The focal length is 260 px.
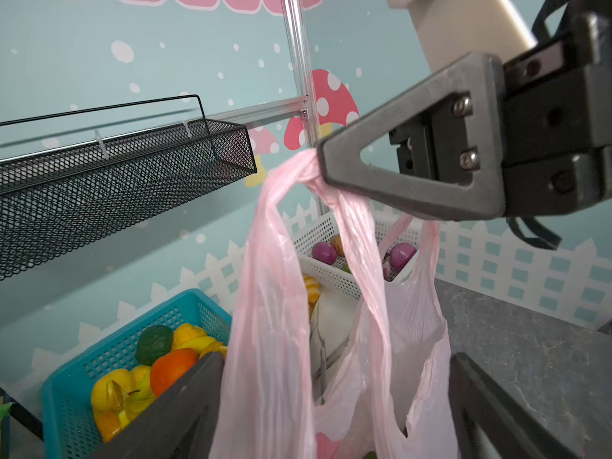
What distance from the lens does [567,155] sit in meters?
0.082

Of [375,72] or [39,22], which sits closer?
[39,22]

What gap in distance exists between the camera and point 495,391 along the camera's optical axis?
0.216 feet

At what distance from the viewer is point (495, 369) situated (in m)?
0.419

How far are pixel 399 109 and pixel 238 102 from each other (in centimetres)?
62.3

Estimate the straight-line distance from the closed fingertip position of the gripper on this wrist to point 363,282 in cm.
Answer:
3.2

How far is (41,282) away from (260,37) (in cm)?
63.6

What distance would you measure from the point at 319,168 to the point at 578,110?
3.76 inches

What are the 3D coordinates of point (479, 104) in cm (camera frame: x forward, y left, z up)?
(9.7, -7.2, 4.8)

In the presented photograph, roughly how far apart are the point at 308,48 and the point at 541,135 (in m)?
0.740

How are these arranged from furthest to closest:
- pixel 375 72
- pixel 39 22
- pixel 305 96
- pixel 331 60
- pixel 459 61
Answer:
pixel 305 96
pixel 331 60
pixel 375 72
pixel 39 22
pixel 459 61

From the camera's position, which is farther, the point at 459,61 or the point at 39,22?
the point at 39,22

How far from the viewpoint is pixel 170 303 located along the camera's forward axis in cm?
60.5

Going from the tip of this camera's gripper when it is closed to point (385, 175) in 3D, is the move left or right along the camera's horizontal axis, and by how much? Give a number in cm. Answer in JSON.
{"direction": "right", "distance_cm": 2.1}

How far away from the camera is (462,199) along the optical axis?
0.099m

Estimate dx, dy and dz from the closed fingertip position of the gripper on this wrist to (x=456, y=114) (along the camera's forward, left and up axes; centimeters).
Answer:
(0.6, -5.4, 9.4)

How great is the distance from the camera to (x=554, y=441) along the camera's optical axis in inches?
2.07

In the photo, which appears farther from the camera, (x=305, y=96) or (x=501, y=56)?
(x=305, y=96)

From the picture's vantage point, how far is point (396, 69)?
540 mm

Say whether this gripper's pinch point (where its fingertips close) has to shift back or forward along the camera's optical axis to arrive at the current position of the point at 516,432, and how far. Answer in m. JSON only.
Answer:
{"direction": "back", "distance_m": 0.039}

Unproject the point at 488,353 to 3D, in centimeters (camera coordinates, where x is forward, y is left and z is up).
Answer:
(44.4, -33.8, -21.5)

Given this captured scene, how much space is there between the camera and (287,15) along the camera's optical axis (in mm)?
659

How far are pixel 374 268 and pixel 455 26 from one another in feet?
0.403

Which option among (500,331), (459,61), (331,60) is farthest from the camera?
(331,60)

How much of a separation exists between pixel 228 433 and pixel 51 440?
0.478 metres

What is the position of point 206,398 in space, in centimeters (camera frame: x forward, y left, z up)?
(8.7, 3.1, -5.0)

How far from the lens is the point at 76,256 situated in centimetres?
50.0
